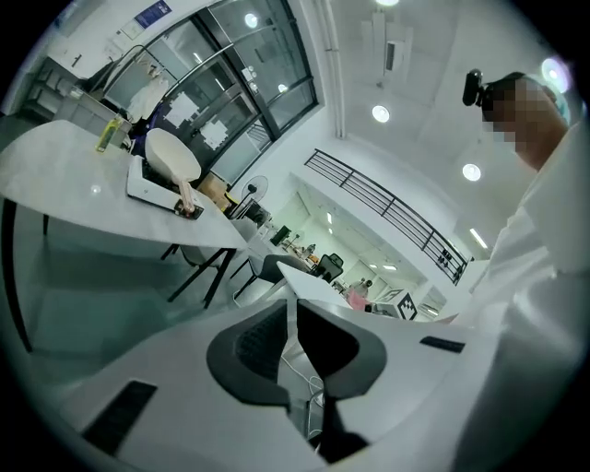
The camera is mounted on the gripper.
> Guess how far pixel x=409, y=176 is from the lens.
3.28 m.
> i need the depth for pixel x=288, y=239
5.74 m.
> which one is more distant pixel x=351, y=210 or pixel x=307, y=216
Pixel x=307, y=216.
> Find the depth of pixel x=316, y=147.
4.24 m.
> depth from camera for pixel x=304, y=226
5.69 m.
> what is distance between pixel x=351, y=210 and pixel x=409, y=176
2.16 m.
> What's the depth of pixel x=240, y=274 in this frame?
1.93 m.
